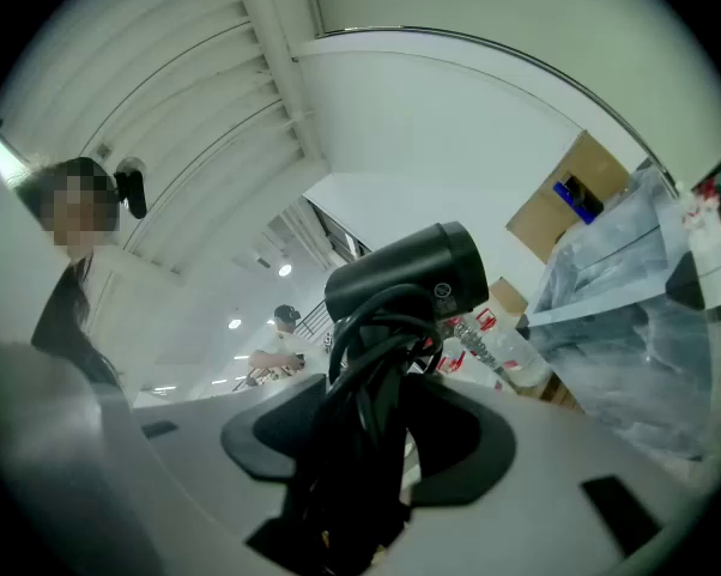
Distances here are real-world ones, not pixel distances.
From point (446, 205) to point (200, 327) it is 253 in.
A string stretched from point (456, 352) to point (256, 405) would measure 50 in.
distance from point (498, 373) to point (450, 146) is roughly 52 in
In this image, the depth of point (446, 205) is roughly 39 in.
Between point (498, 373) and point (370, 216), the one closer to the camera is point (498, 373).
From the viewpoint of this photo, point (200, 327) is 169 in away.
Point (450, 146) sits 27 in from the camera.
